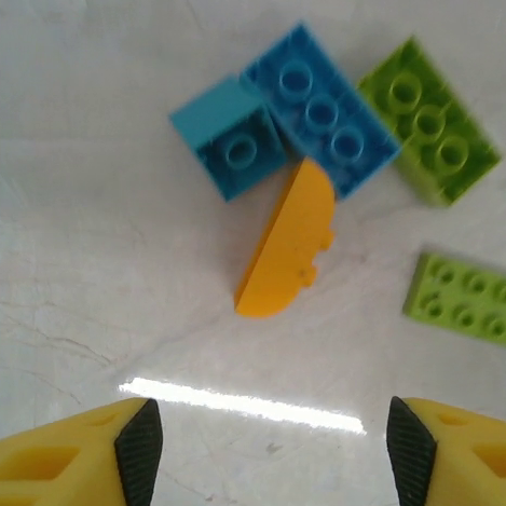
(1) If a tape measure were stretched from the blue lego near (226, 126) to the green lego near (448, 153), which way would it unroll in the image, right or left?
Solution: Right.
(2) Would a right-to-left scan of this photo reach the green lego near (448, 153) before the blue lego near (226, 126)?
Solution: Yes.
